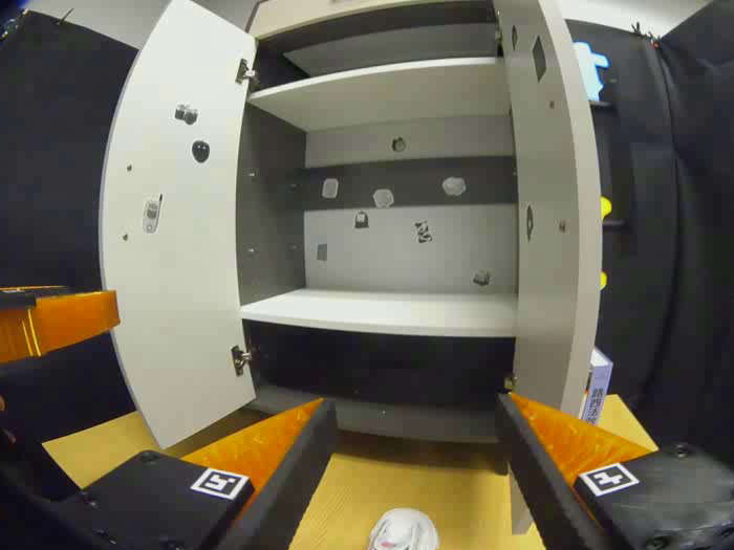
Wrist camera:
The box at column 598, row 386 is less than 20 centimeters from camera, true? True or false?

false

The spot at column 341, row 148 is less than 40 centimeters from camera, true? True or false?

false

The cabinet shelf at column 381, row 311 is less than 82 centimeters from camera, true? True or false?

true

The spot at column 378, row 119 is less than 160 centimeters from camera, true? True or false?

true

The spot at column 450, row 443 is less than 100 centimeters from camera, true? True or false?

true

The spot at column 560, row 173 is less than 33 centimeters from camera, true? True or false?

true

